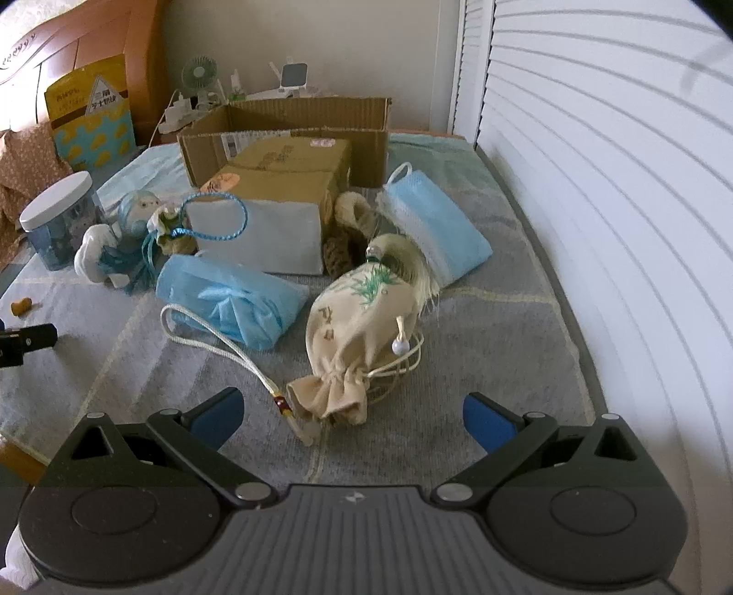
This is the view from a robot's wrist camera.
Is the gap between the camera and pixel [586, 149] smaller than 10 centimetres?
No

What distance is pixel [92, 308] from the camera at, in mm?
It's 220 millimetres away.

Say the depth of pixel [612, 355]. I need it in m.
The depth is 0.169 metres.

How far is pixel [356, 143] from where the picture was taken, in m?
Roughly 0.292 metres.

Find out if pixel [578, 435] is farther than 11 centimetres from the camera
No

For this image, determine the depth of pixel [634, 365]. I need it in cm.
14.6 centimetres.

